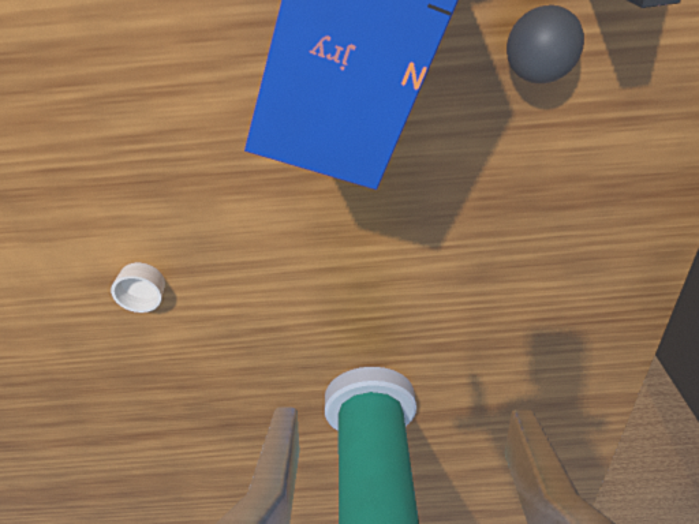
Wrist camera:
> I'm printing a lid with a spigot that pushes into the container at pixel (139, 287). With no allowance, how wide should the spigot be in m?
Around 0.033 metres
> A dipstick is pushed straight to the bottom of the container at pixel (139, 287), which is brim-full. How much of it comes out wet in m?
Around 0.014 metres
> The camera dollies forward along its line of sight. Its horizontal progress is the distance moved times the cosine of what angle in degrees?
Around 52 degrees
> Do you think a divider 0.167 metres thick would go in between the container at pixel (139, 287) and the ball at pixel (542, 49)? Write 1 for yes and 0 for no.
1
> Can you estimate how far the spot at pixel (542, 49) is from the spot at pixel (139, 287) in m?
Around 0.340 metres
